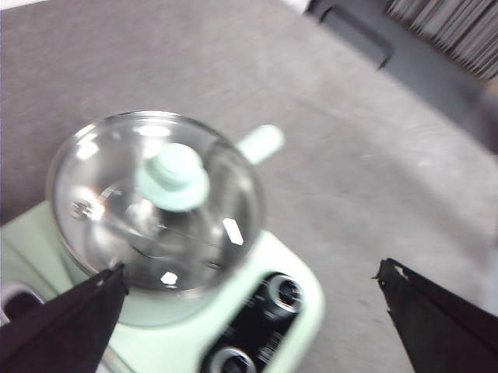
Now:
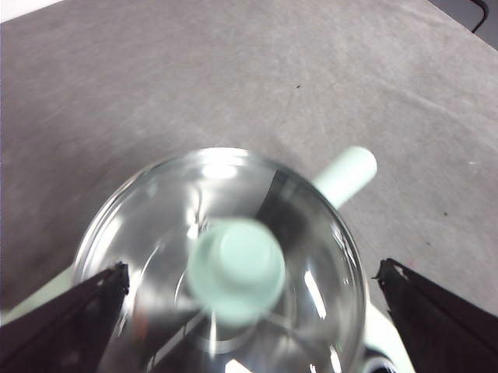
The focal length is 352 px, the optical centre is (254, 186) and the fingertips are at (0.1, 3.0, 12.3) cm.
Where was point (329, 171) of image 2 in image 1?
[246, 138]
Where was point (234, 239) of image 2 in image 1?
[171, 154]
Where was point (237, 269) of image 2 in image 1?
[173, 172]
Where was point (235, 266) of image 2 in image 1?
[171, 170]
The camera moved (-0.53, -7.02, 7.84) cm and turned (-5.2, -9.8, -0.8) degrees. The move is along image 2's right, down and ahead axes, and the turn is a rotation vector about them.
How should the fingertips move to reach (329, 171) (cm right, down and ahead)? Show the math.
Same point in image 1: (246, 138)
Lens distortion: small
With the camera's turn undone = (246, 138) rotated by (5.2, 9.8, 0.8) degrees = (308, 104)
Shift in y = 104 - 171 = -67 px
Pixels from centre = 104 - 186 = -82 px
Depth = (focal length * move down - pixels from centre * move ahead) / shift = (352 * (-7.02) - (-82) * 7.84) / (-67) = (-2471.04 - (-642.88)) / (-67) = -1828.16 / (-67) = 27.3 cm
Right of the camera = (x - centre x) * depth / focal length = (329 - 254) * 27.3 / 352 = 5.8 cm
Down from the camera = (y - centre y) * depth / focal length = (171 - 186) * 27.3 / 352 = -1.2 cm
From the fingertips = (right, down, depth) - fingertips = (5.8, -1.2, 27.3) - (0.1, 3.0, 12.3) = (5.7, -4.2, 15.0) cm
Between the fingers? no
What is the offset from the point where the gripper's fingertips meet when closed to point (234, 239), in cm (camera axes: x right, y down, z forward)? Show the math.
Same point in image 1: (171, 154)
Lens distortion: small
With the camera's turn undone = (171, 154) rotated by (5.2, 9.8, 0.8) degrees = (233, 122)
Shift in y = 122 - 239 = -117 px
Pixels from centre = 122 - 186 = -64 px
Depth = (focal length * move down - pixels from centre * move ahead) / shift = (352 * (-7.02) - (-64) * 7.84) / (-117) = (-2471.04 - (-501.76)) / (-117) = -1969.28 / (-117) = 16.8 cm
Right of the camera = (x - centre x) * depth / focal length = (234 - 254) * 16.8 / 352 = -1.0 cm
Down from the camera = (y - centre y) * depth / focal length = (239 - 186) * 16.8 / 352 = 2.5 cm
From the fingertips = (right, down, depth) - fingertips = (-1.0, 2.5, 16.8) - (0.1, 3.0, 12.3) = (-1.1, -0.5, 4.5) cm
Between the fingers? no
